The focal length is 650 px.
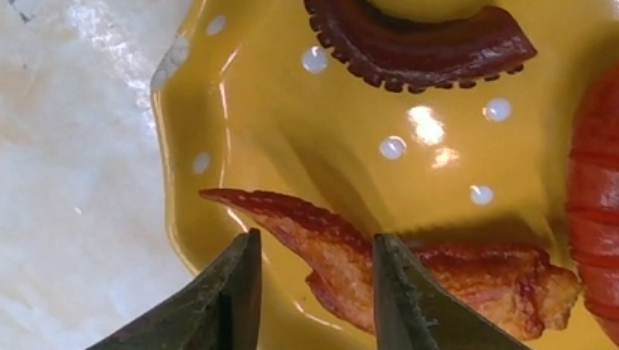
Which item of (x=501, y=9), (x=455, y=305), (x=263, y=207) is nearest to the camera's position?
(x=455, y=305)

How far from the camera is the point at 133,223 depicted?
0.760ft

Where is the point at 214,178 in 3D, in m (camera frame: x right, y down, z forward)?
(-0.028, 0.001, 0.196)

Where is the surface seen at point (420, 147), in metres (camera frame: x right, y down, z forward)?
(0.032, -0.008, 0.186)

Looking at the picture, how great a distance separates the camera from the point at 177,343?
8.5 cm

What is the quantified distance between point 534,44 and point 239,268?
0.327 feet

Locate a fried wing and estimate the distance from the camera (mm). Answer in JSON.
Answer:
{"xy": [477, 284], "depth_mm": 183}

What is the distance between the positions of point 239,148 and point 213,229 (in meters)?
0.03

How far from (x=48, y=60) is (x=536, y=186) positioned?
0.15 metres

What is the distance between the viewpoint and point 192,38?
0.17m

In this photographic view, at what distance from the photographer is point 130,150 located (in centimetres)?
21.6

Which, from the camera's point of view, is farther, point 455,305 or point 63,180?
point 63,180

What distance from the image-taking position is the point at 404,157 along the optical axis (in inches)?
7.44

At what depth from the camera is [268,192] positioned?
0.589ft

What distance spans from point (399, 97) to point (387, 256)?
6.8 centimetres

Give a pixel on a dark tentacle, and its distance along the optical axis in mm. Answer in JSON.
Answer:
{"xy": [402, 38], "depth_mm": 157}

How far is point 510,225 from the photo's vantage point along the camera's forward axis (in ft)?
0.64

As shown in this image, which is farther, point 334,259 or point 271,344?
point 271,344

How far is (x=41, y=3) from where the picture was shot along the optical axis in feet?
0.64
